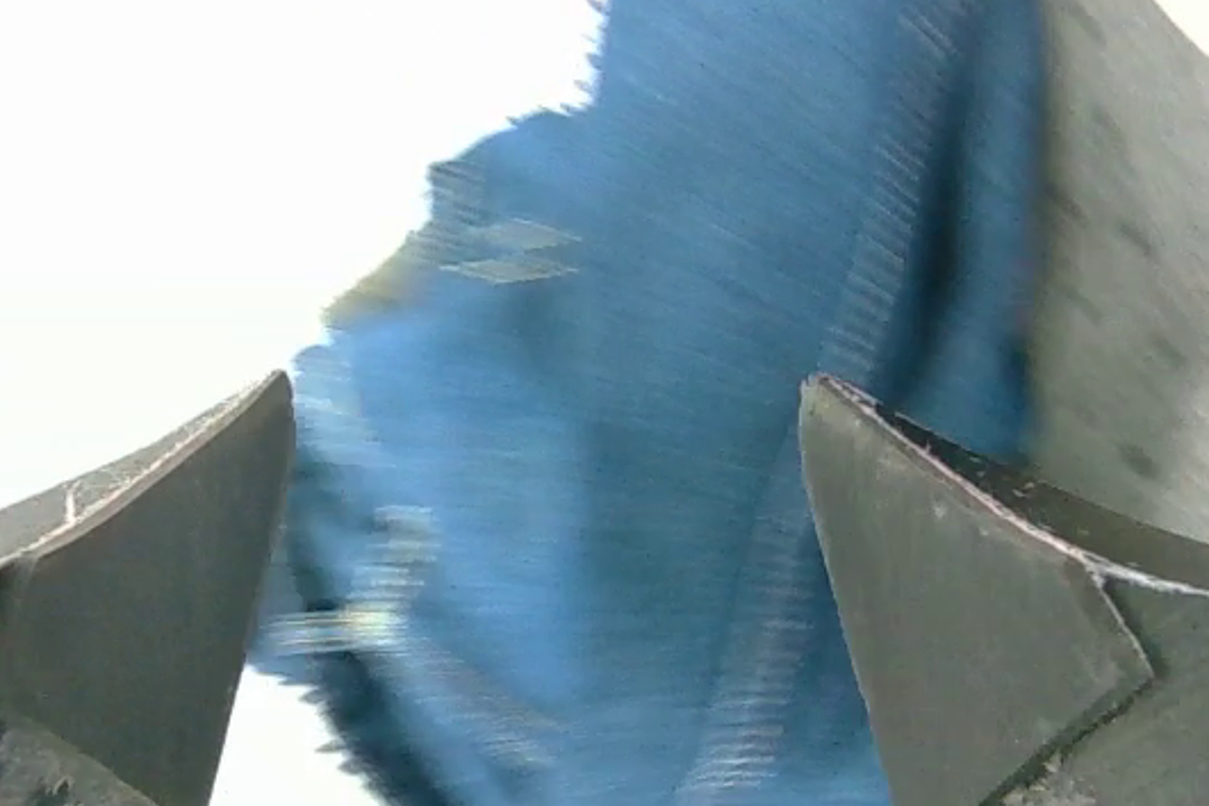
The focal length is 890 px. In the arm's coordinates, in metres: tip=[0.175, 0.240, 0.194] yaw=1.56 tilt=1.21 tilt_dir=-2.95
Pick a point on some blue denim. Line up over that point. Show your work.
Blue denim: at (811, 297)
Where the gripper would land: (617, 416)
Gap right in the picture ~ 0.040 m
Gap up in the picture ~ 0.018 m
Picture right, in the arm's axes = (cos(yaw), sin(yaw)) = (cos(1.56), sin(1.56)) = (0.011, 1.000)
Picture up, in the arm's axes = (-sin(yaw), cos(yaw)) = (-1.000, 0.011)
Move = gap right * picture right + gap up * picture up = 0.040 * (0.011, 1.000) + 0.018 * (-1.000, 0.011) = (-0.018, 0.040) m
Goal = tip + move = (0.175, 0.240) + (-0.018, 0.040) = (0.157, 0.280) m
Distance to move = sqrt((-0.018)**2 + 0.040**2) = 0.044 m
Lined up before moving (within 0.02 m)? 0.044 >= 0.02, so no
